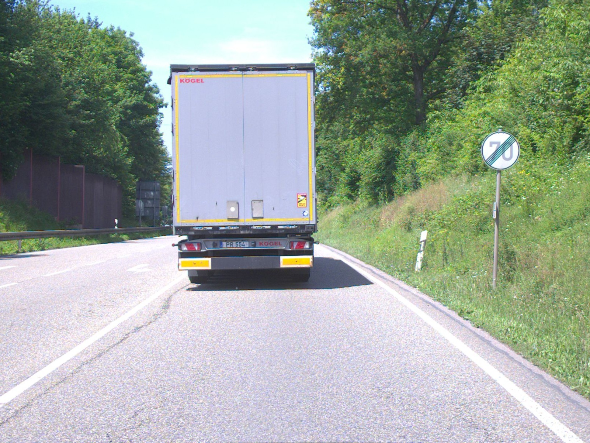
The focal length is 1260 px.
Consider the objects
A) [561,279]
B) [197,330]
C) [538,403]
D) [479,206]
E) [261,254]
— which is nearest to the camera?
[538,403]

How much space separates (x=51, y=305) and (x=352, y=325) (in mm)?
6145

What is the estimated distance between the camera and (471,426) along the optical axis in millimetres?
8711

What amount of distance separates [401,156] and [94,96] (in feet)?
58.7

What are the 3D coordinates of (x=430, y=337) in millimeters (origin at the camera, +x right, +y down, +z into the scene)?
(1554, 1319, 14443)

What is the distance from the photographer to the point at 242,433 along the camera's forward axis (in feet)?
28.0

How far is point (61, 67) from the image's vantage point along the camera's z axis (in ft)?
225

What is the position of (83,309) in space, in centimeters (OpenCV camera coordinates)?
(-319, 132, 1908)

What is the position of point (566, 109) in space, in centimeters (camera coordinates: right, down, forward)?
(653, -266, 3035)

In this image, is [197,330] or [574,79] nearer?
[197,330]

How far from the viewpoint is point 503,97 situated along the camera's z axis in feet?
155

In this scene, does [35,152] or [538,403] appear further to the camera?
[35,152]

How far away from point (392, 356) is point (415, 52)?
50.7 meters

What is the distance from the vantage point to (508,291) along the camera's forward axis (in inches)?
755

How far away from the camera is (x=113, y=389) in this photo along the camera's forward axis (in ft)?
34.7

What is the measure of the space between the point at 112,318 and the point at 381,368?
664 centimetres

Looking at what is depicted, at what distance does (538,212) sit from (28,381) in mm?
15201

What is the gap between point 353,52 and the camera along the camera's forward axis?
67.5 meters

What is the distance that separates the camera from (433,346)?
44.3 ft

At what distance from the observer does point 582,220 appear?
2136 cm

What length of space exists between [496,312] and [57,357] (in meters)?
6.31

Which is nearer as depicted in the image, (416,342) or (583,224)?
(416,342)

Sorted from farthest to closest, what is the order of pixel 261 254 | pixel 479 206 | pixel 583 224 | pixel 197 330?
pixel 479 206
pixel 261 254
pixel 583 224
pixel 197 330
